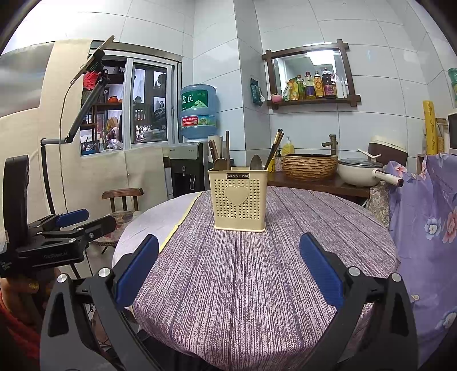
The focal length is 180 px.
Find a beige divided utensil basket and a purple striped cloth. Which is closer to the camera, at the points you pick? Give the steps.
Beige divided utensil basket: pixel (238, 189), depth ≈ 40.8 cm
Purple striped cloth: pixel (238, 300), depth ≈ 21.2 cm
Comparison: 21.2 < 40.8
Closer: purple striped cloth
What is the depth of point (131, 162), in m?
1.021
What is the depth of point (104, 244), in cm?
57.8
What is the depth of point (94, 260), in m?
0.701
